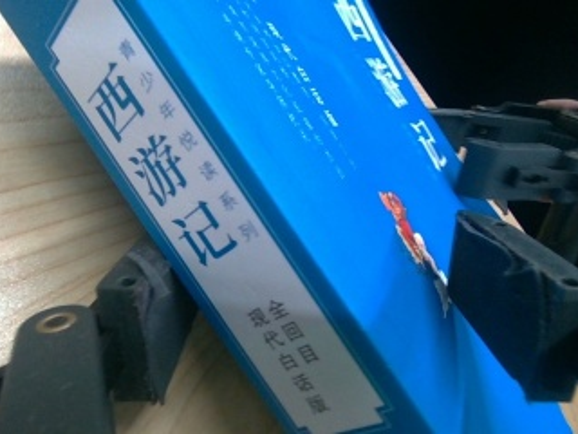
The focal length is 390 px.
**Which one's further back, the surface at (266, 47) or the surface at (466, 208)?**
The surface at (466, 208)

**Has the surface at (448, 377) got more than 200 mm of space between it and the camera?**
Nope

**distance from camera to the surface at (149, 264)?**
68 mm

